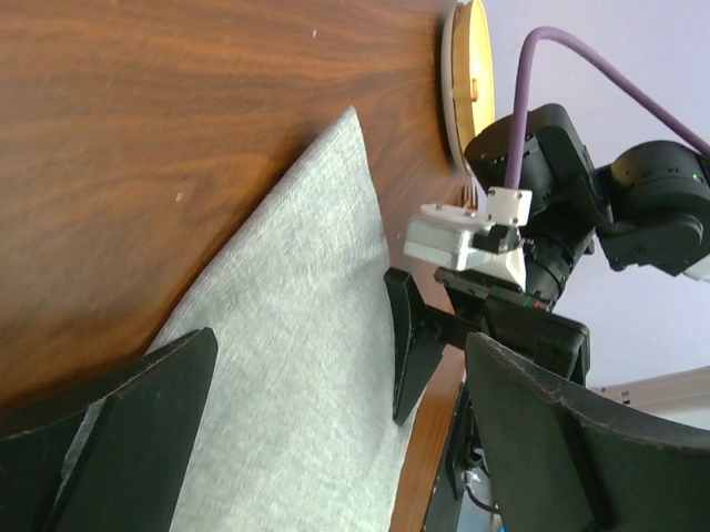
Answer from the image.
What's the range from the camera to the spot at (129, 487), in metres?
Depth: 0.093 meters.

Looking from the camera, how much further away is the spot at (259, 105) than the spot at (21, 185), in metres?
My estimate is 0.083 meters.

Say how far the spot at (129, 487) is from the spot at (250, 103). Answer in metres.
Roughly 0.145 meters in a straight line.

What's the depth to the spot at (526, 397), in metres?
0.095 meters or so.

